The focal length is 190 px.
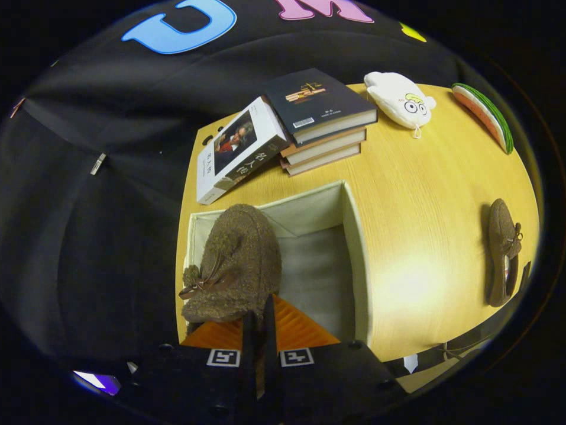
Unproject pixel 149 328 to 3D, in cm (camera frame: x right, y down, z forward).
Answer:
(-54.1, 55.8, 52.1)

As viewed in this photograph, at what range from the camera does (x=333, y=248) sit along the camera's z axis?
0.30m

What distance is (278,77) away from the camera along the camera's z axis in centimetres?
39.4

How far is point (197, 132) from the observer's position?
2.173 feet

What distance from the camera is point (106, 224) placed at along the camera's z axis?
20.88 inches

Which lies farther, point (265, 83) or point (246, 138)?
point (265, 83)

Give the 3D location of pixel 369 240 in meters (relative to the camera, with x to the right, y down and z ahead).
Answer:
(0.153, 0.053, 0.313)

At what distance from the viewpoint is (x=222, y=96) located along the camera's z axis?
1.747 feet

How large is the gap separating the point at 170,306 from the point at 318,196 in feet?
2.86

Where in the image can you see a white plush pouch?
(399, 100)

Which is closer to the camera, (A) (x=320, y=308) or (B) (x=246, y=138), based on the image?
(A) (x=320, y=308)

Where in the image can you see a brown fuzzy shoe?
(234, 263)

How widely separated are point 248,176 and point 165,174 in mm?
563

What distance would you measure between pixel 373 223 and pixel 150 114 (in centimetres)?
79.8

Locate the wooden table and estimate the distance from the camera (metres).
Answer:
(428,195), 0.296 metres

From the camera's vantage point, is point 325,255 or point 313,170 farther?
point 313,170

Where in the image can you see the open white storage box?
(355, 236)

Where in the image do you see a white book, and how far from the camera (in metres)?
(236, 151), 0.368 metres

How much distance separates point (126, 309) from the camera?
1.564 feet

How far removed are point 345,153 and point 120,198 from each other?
848 mm

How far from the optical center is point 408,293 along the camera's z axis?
25.3cm

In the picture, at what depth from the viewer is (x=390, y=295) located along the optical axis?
26.5cm
